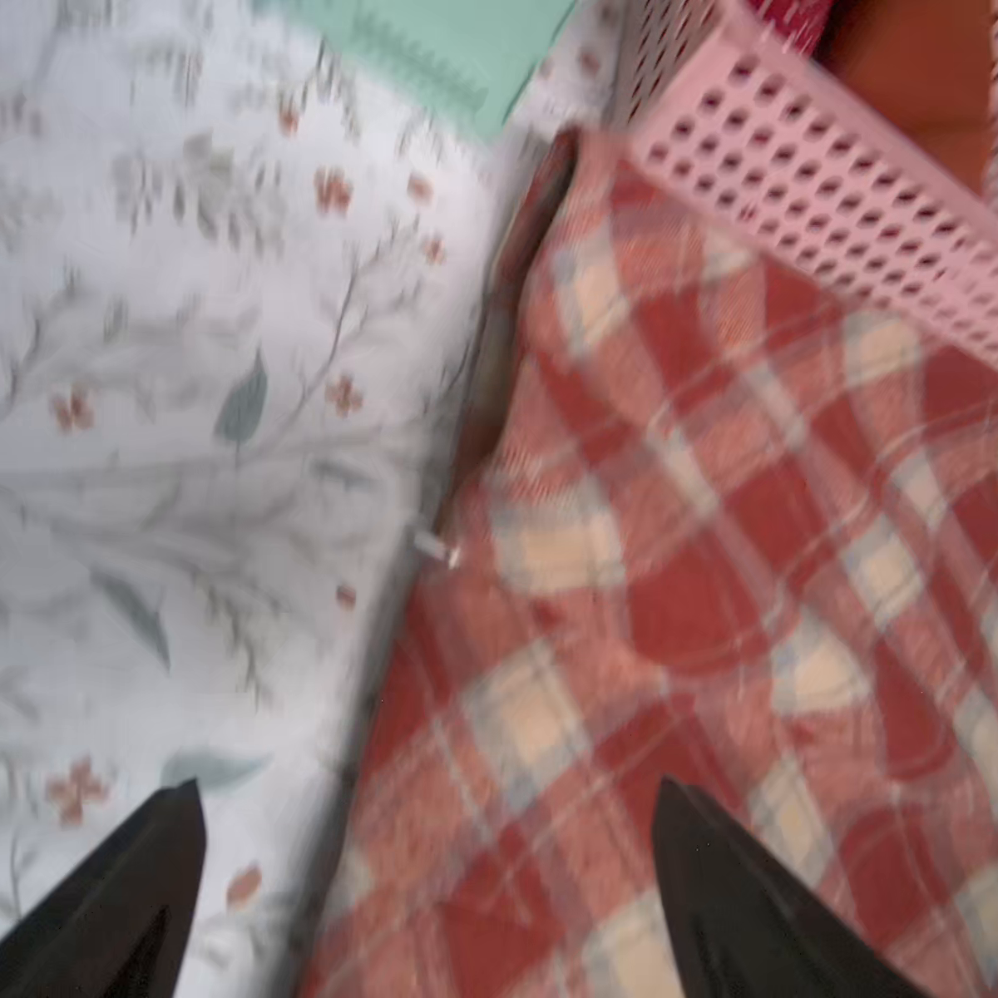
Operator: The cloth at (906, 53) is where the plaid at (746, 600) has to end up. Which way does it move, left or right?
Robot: right
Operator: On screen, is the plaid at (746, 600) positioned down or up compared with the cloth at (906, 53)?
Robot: down
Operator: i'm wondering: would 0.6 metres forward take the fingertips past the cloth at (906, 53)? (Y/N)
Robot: Y
